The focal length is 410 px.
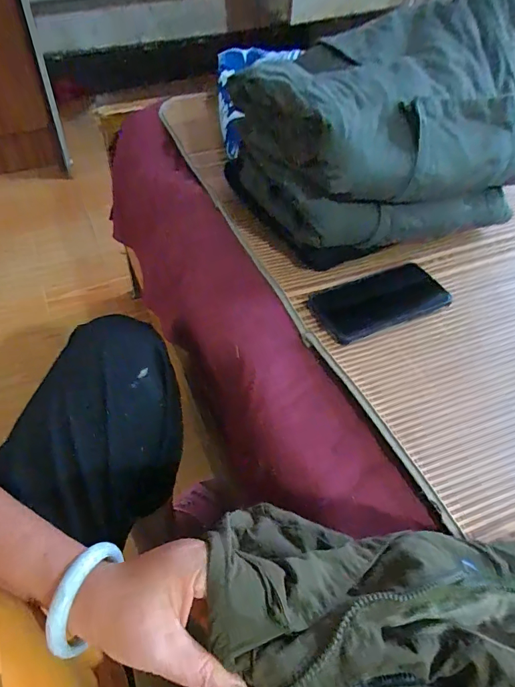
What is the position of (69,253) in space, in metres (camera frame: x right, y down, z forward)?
(-0.548, -0.248, 1.182)

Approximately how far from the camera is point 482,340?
20.28 inches

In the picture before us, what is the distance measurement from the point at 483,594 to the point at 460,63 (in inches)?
20.74

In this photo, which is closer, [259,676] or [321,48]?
[259,676]

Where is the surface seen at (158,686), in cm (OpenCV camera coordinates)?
(-10.9, 38.0, 38.7)

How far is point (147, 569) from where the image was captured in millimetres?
229

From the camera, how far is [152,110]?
74.0cm

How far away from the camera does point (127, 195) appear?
0.71 metres

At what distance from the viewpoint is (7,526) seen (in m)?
0.27

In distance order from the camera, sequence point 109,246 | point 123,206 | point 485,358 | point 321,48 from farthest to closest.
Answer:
point 109,246 → point 123,206 → point 321,48 → point 485,358

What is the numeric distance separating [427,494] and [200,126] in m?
0.67

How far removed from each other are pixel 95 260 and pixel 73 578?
3.515 ft

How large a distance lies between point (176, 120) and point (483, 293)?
546 mm

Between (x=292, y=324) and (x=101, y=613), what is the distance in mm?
359

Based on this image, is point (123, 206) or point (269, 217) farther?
point (123, 206)

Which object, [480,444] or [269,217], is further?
[269,217]

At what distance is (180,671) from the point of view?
202mm

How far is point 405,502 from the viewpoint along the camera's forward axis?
1.197ft

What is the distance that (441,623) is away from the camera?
274 mm

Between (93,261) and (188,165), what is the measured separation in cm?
62.2

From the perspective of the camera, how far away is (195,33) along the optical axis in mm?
1708

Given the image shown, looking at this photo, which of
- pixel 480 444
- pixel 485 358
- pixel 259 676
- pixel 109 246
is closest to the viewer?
pixel 259 676

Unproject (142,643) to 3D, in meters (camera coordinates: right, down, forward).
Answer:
(-0.066, 0.174, 0.206)
